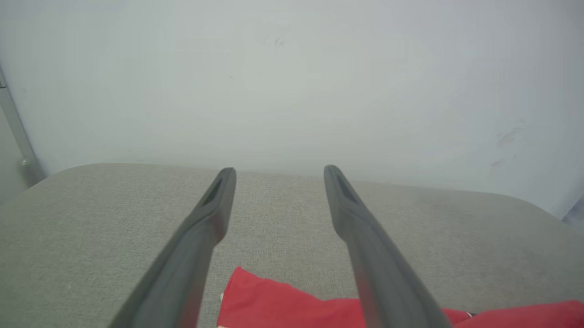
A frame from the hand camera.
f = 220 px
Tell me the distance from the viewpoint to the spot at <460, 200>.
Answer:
18.5 in
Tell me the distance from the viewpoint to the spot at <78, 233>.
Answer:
10.7 in
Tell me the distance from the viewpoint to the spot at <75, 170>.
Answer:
16.2 in
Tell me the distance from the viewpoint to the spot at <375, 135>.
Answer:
24.9 in
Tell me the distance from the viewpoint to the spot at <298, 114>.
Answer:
23.2 in
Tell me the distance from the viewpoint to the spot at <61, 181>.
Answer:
14.5 in
